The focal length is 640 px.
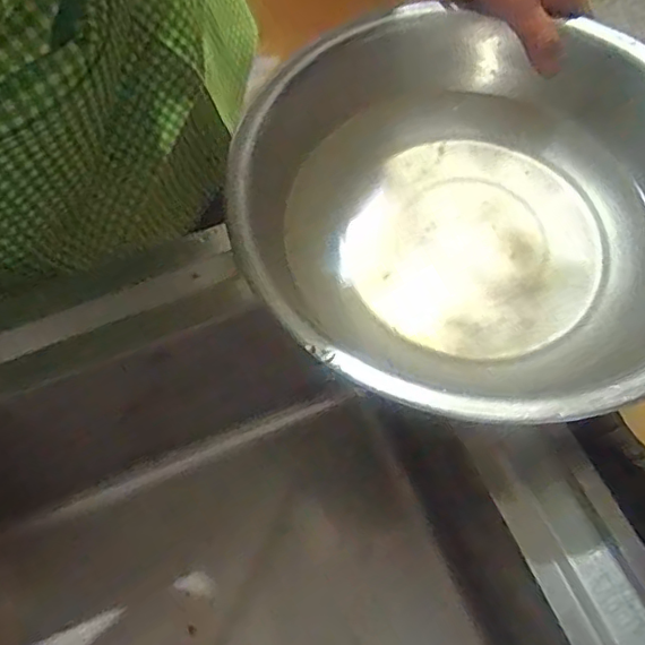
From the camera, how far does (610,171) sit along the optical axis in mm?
399

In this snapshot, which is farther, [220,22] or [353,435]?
[220,22]

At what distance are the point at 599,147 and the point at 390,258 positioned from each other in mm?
152

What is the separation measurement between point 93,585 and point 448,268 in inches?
14.07

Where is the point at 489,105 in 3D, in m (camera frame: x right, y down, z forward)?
(0.113, -0.147, 0.424)

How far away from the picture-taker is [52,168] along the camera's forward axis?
49.4cm

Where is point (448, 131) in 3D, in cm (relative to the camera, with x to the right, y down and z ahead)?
(8.7, -13.1, 43.1)

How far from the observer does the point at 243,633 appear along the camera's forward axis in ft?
1.641

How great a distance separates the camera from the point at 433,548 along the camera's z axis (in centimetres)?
50.3

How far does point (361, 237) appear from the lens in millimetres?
401

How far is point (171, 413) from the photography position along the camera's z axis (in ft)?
1.722

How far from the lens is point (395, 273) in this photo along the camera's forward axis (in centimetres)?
39.4

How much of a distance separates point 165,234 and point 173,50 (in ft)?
0.524

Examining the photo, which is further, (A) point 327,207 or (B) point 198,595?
(B) point 198,595

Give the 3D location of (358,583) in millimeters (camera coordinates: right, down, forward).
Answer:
(28, 205, 509)

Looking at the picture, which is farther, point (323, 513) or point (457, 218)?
point (323, 513)

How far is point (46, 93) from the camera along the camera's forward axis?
0.364 metres

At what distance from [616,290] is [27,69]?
0.359m

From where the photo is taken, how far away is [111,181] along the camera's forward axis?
0.542 metres

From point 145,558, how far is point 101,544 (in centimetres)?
3.5

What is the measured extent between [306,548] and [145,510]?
5.23 inches

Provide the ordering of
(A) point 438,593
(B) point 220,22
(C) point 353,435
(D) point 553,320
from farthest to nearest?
1. (B) point 220,22
2. (C) point 353,435
3. (A) point 438,593
4. (D) point 553,320

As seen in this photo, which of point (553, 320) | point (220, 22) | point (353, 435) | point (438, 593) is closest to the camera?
point (553, 320)
